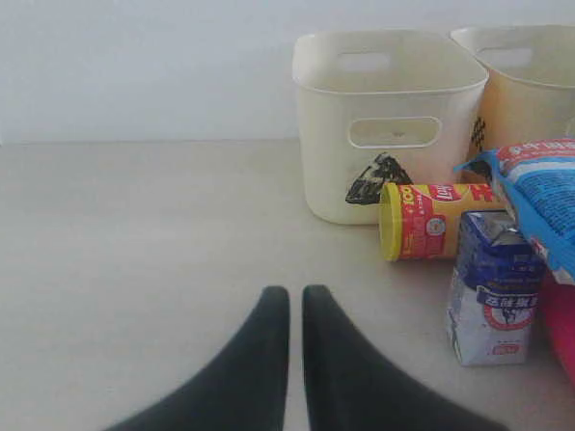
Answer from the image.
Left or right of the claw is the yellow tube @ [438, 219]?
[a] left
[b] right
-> [b]
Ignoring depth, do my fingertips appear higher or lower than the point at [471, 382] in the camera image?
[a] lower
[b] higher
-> [b]
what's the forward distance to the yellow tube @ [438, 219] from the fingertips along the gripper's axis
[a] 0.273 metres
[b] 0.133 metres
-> [a]
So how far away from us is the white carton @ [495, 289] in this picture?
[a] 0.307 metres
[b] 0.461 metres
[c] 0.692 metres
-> [a]
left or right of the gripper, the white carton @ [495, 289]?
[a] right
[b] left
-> [a]
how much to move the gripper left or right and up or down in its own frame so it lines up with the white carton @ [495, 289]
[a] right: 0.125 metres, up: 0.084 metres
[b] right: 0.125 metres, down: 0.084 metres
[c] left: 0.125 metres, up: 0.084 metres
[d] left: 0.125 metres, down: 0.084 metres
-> [b]
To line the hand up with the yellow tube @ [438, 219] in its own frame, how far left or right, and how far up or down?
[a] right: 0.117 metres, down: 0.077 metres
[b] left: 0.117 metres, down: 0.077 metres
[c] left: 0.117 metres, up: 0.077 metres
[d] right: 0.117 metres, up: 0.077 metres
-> [a]
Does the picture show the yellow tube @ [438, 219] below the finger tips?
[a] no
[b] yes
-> [a]
